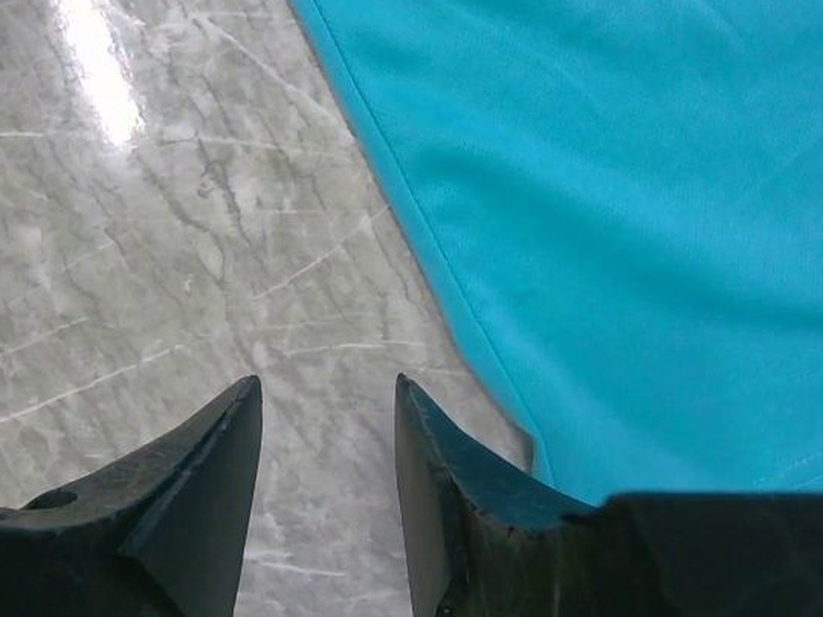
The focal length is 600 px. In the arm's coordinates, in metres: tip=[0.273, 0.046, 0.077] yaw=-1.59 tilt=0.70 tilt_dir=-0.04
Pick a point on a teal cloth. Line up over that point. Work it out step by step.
Teal cloth: pixel (590, 135)
Going straight down, the gripper lands at: (329, 337)
Error right in the image ≈ 0.090 m
Error up in the image ≈ 0.071 m
Image right, in the arm's axes = (cos(yaw), sin(yaw)) = (cos(-1.59), sin(-1.59)) = (-0.019, -1.000)
Image up, in the arm's axes = (-sin(yaw), cos(yaw)) = (1.000, -0.019)
Move = error right × image right + error up × image up = 0.090 × (-0.019, -1.000) + 0.071 × (1.000, -0.019) = (0.069, -0.091) m
New position = tip + move = (0.273, 0.046) + (0.069, -0.091) = (0.342, -0.045) m
Length of the move = √(0.069² + (-0.091)²) = 0.114 m
Lined up already (within 0.02 m)? 0.114 ≥ 0.02, so no
